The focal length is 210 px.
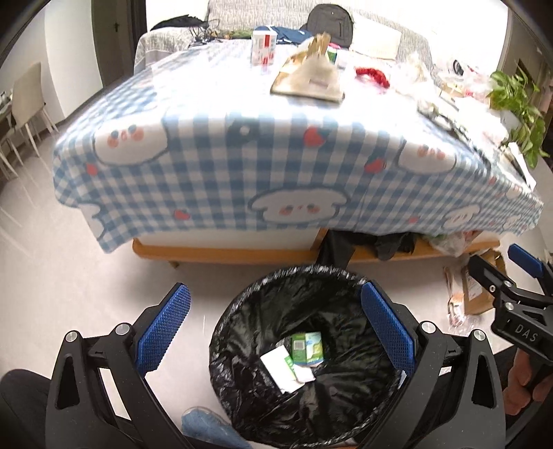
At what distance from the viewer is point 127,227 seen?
27.7cm

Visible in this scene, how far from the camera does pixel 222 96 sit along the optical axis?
197 mm

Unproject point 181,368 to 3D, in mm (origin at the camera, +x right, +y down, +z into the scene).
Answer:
(-236, 359, 412)

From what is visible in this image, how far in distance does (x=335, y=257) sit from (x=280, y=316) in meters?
0.164

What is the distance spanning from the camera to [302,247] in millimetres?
431

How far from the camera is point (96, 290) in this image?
1.591 ft

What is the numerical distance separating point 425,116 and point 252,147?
0.996ft

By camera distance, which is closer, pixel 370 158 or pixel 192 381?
pixel 370 158

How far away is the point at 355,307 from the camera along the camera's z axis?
1.056ft

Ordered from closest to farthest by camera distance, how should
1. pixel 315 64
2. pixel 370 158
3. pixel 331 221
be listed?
pixel 315 64, pixel 370 158, pixel 331 221

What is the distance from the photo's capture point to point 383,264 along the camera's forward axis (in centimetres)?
61.5

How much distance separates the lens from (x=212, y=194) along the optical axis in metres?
0.245

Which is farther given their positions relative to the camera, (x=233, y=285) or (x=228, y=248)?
(x=233, y=285)

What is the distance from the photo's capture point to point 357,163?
21.3cm

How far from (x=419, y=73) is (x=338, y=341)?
1.895 feet

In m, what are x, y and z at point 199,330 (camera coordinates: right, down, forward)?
(-0.194, 0.266, 0.478)

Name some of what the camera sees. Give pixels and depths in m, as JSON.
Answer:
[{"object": "black liner", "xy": [262, 407], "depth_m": 0.224}, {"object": "red-and-white carton", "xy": [263, 47], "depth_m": 0.273}, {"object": "green carton", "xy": [307, 349], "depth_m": 0.415}, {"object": "checked tablecloth", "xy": [262, 159], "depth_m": 0.207}, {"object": "crumpled brown paper bag", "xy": [311, 78], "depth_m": 0.177}]

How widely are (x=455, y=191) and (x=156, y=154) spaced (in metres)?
0.411
